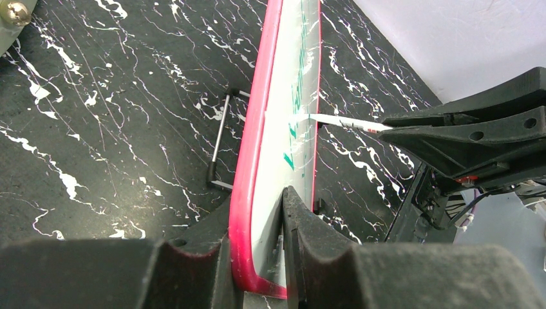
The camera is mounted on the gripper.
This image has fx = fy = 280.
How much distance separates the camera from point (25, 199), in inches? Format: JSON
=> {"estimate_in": 10.0}
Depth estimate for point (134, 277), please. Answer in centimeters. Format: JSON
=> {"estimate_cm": 3.6}
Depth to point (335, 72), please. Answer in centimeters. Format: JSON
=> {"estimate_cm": 53.9}
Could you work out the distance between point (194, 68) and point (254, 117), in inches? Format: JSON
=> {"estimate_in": 13.2}
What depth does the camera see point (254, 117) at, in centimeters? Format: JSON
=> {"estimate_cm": 9.3}
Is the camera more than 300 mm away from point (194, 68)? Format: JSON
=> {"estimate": true}
